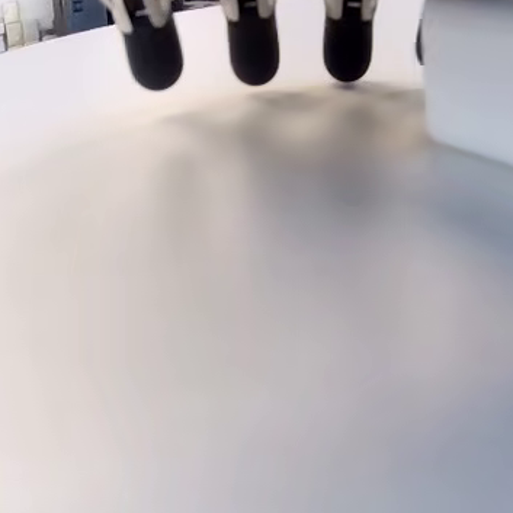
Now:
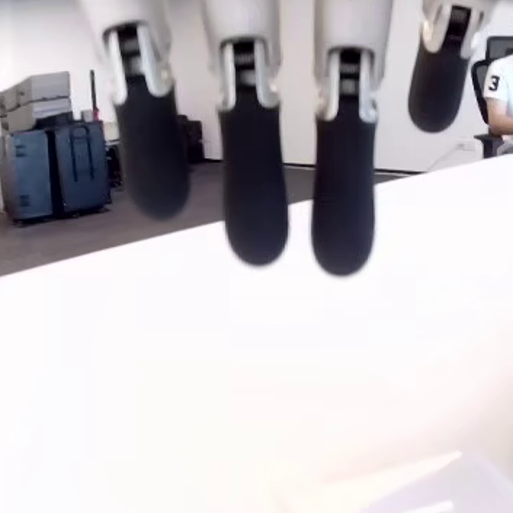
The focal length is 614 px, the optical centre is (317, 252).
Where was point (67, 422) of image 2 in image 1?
[104, 65]
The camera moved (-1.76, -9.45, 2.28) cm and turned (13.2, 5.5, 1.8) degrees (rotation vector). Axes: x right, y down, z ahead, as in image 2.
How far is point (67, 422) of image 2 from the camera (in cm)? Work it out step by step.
Same point in image 1: (104, 65)
Lens distortion: too large to triangulate
Depth by eye ≈ 23.3 cm
